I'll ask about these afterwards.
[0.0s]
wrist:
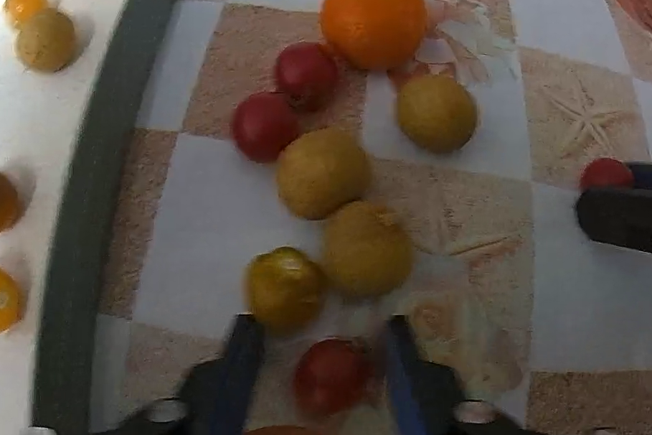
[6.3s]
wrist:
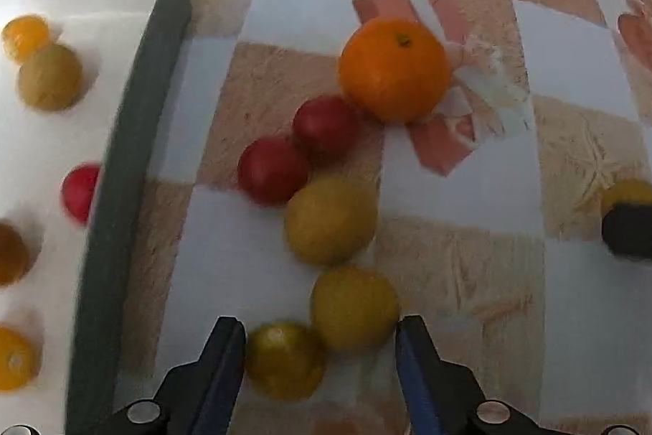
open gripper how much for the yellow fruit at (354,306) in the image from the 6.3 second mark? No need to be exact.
about 25 millimeters
